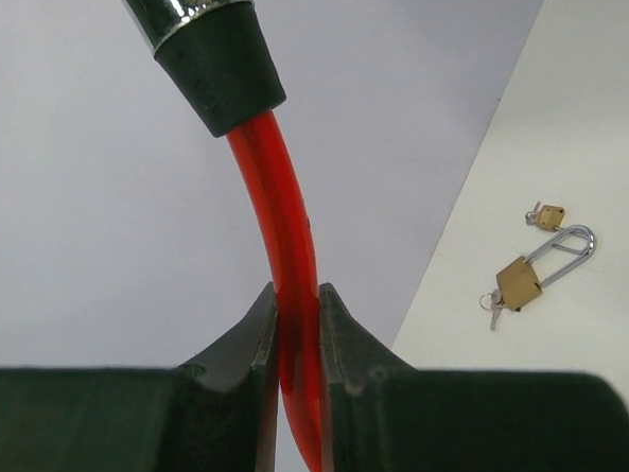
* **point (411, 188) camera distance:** 68.8 centimetres
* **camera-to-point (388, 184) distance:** 67.5 centimetres
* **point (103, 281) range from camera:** 57.0 centimetres
